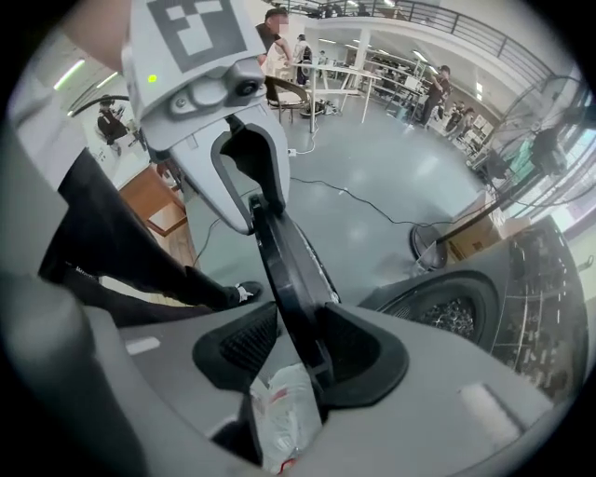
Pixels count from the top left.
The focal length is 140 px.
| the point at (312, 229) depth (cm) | 92.7 |
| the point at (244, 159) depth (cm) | 14.5 |
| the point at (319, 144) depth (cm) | 134.2 |
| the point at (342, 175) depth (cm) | 115.1 |
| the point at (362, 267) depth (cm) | 82.1 |
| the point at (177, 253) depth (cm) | 85.0 |
